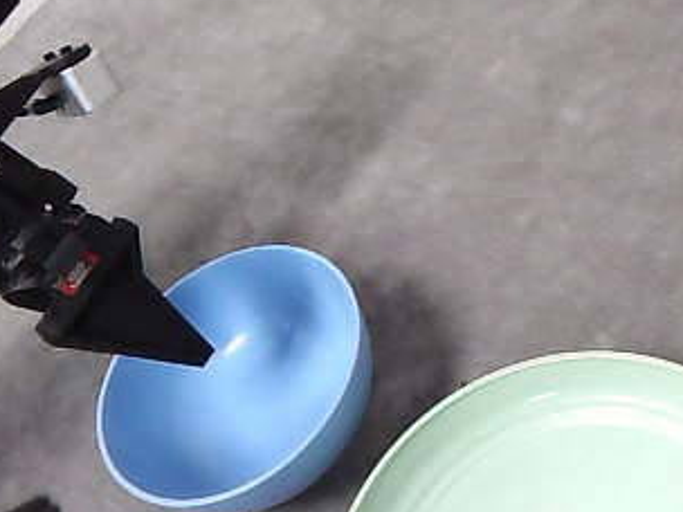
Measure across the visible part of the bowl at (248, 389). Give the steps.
Actual span: about 13.1 cm
Opposite edges: (150, 502), (337, 268)
Span in pixels = sqrt((337 - 150)^2 + (502 - 268)^2) = 300 px
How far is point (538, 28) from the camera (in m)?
0.594
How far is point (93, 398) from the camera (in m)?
0.556
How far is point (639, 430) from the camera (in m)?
0.419
